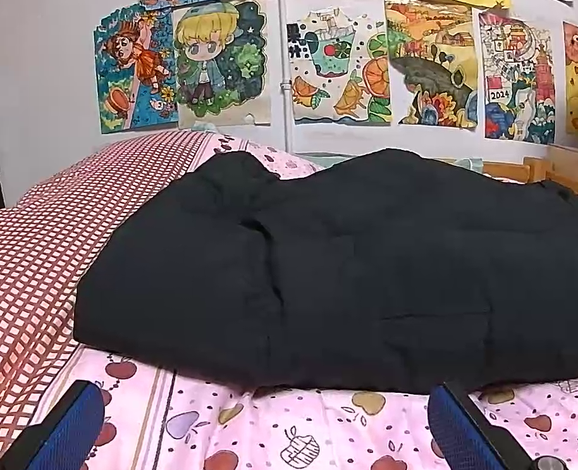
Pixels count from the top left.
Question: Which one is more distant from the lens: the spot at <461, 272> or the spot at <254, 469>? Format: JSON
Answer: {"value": "spot at <461, 272>"}

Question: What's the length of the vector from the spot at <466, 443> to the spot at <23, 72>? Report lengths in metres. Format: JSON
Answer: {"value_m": 1.429}

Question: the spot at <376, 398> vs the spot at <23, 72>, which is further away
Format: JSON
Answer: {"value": "spot at <23, 72>"}

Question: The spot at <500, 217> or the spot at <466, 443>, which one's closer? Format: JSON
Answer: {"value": "spot at <466, 443>"}

